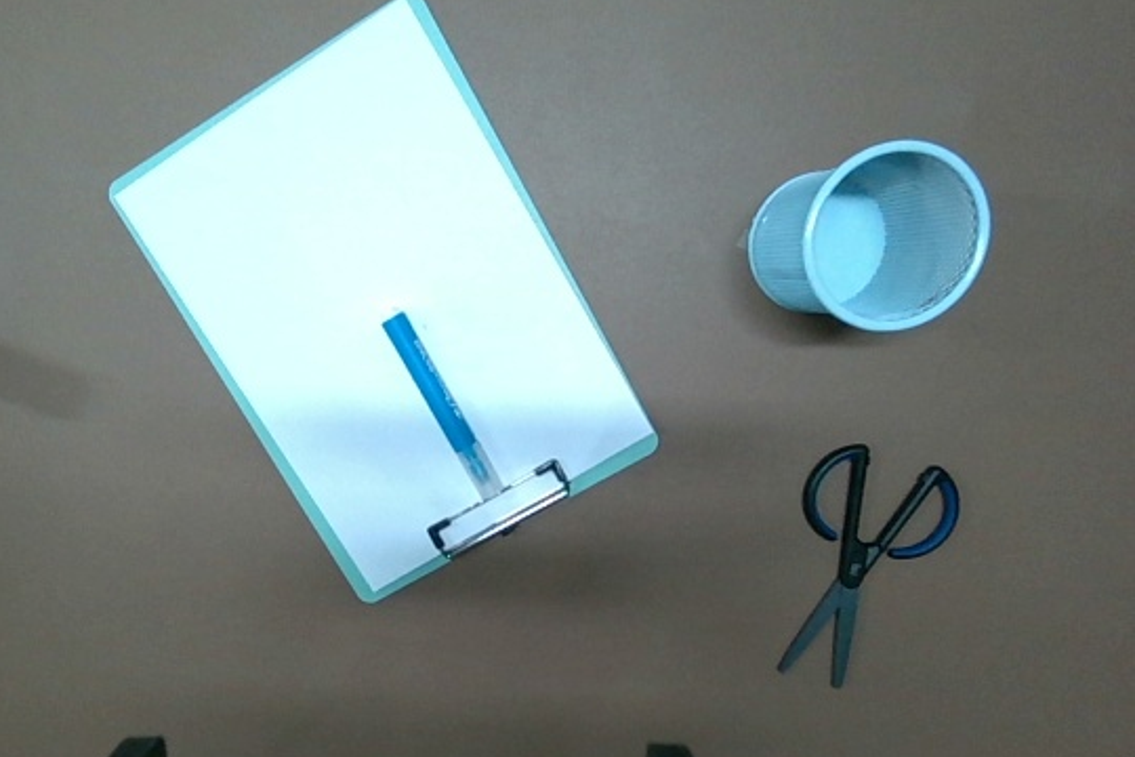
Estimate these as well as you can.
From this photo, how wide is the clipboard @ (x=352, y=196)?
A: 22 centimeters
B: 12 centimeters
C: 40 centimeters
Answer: A
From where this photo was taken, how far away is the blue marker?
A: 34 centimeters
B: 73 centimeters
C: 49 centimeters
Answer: C
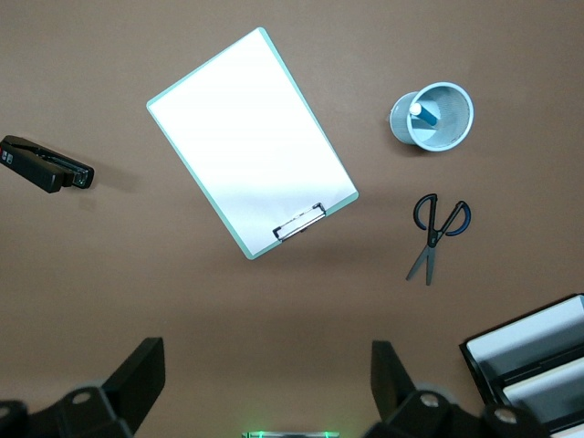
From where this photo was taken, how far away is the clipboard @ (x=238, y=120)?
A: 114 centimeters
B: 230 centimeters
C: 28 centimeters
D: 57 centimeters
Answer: D
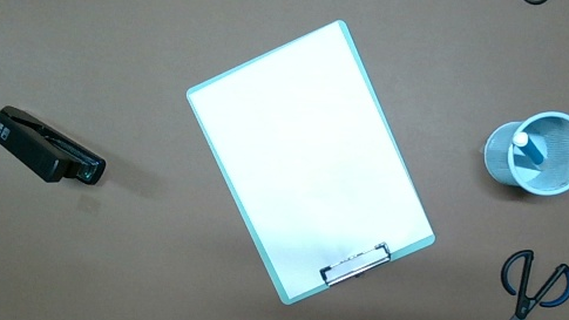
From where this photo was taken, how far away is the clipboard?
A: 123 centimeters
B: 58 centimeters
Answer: B
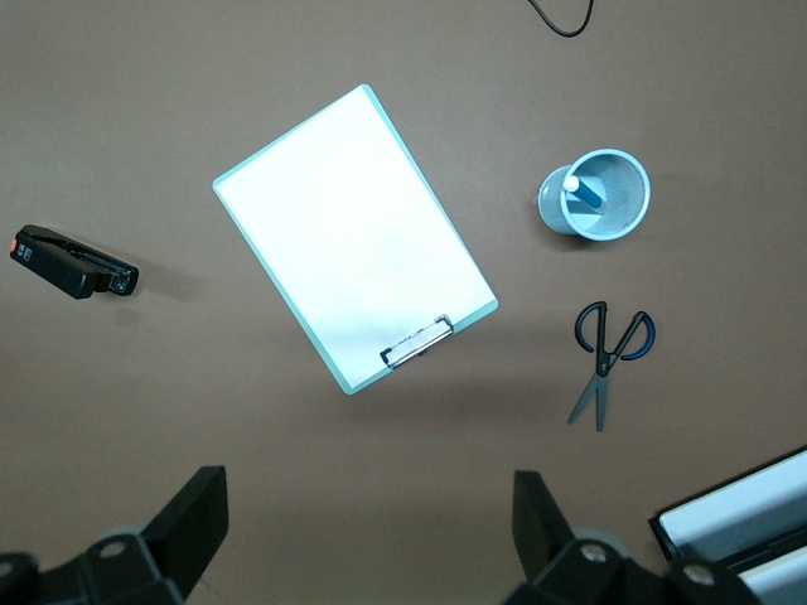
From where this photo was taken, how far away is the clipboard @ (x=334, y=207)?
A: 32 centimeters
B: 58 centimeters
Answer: B
